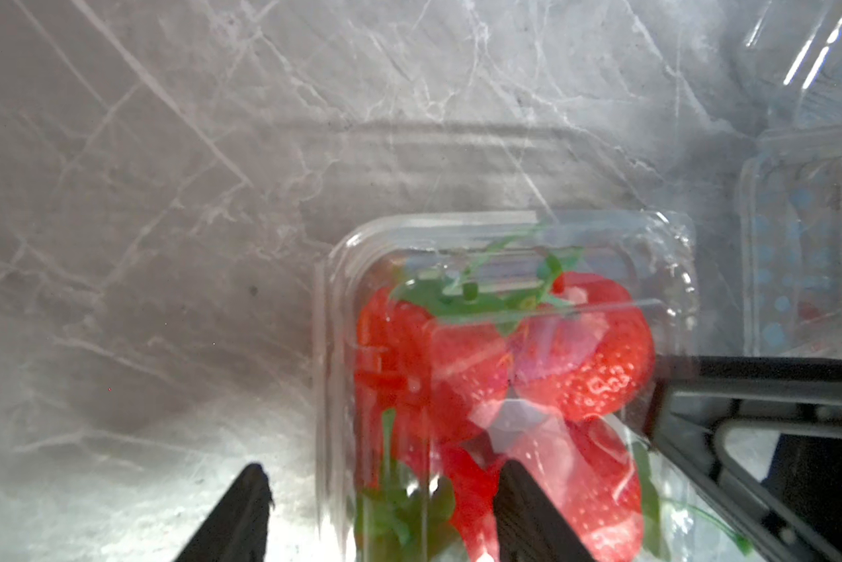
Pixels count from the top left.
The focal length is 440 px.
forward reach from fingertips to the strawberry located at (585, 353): 0.022 m.
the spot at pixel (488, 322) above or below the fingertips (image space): Above.
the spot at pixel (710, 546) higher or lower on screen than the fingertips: Lower.
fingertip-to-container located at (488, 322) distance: 0.040 m.
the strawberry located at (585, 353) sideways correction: 0.048 m to the right.
